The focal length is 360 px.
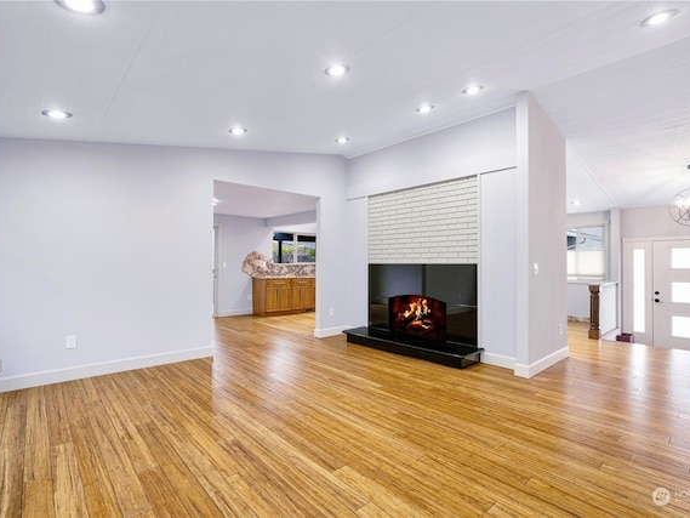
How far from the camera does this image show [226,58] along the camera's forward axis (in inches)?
99.0

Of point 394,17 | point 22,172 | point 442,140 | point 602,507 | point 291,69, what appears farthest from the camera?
point 442,140

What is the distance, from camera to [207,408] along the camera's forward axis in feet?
9.80

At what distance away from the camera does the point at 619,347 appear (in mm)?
4914

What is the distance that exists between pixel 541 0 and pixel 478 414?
2.83 m

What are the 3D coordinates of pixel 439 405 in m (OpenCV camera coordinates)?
(0.78, 1.20, 2.97)

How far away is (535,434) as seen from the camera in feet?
8.03

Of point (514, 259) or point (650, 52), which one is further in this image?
point (514, 259)

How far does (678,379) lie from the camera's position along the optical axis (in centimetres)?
354

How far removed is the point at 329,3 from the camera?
204 cm

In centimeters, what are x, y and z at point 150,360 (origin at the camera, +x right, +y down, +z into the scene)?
(-220, 115, 419)

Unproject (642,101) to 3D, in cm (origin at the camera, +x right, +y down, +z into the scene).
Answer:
(299, -159, 360)

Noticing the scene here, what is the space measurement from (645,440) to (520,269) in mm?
1749

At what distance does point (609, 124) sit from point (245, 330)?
19.8 ft

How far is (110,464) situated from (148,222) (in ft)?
8.96

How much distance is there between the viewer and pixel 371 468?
208 centimetres

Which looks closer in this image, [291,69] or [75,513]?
[75,513]

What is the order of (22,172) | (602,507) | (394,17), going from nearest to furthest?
(602,507), (394,17), (22,172)

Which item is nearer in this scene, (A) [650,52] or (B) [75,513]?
(B) [75,513]

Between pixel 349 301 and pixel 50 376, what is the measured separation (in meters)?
3.74

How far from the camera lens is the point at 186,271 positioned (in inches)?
175

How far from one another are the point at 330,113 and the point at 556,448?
135 inches

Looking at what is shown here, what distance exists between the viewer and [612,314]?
694 centimetres
